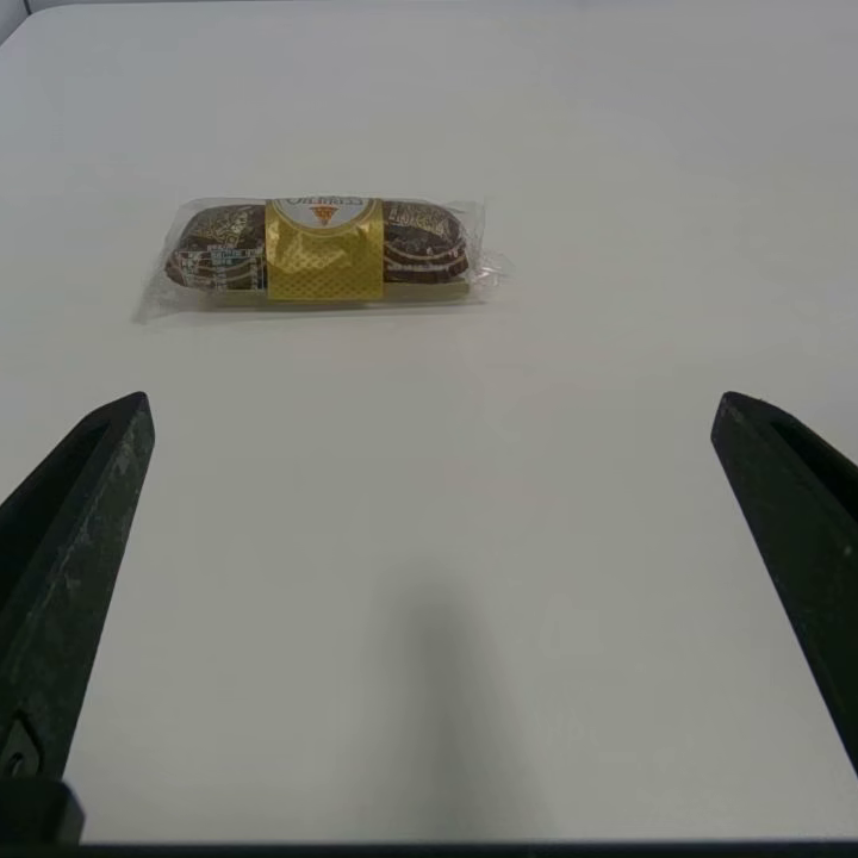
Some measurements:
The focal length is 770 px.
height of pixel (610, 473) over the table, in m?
Its height is 0.000 m.

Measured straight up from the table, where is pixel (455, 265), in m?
It's 0.018 m up.

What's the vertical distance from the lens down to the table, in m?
It's 0.175 m up.

